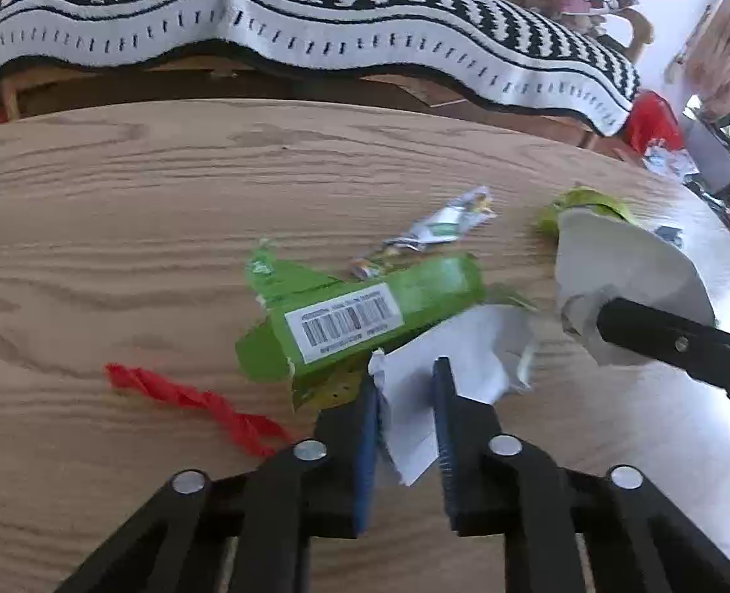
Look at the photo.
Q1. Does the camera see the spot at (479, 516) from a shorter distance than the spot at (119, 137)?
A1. Yes.

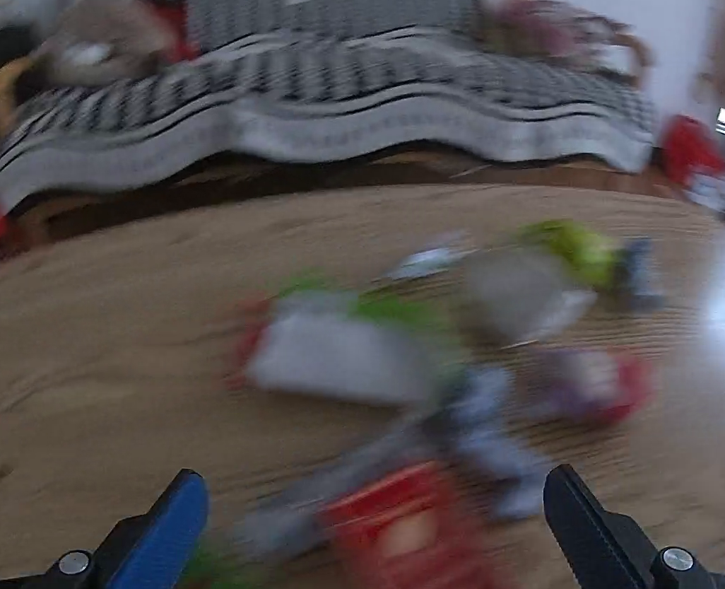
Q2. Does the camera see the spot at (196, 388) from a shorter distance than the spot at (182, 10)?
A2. Yes.

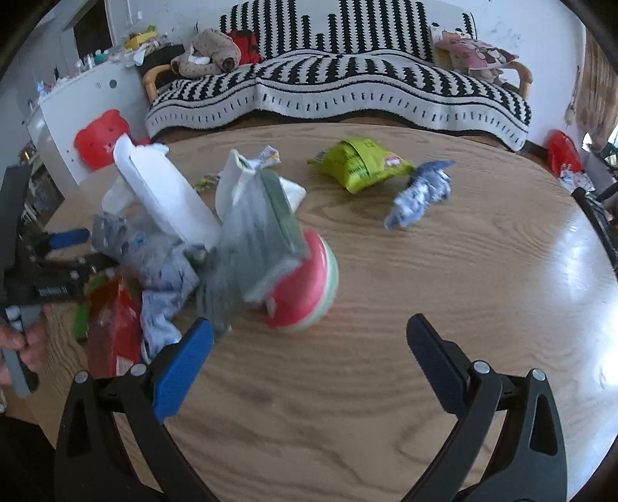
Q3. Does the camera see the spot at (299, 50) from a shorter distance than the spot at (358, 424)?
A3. No.

